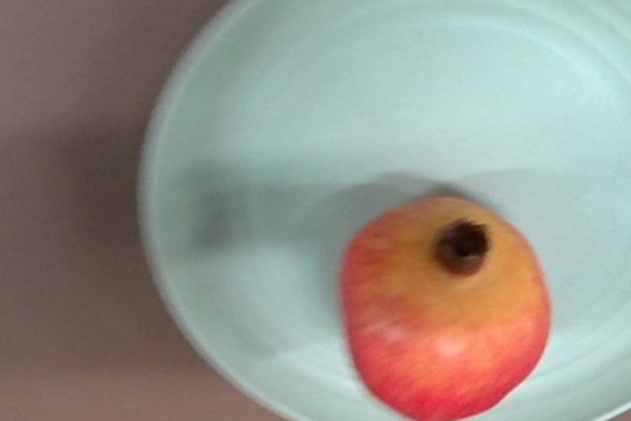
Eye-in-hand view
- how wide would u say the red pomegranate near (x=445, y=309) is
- 7.2 cm
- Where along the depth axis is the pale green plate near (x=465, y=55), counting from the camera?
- 24.1 cm
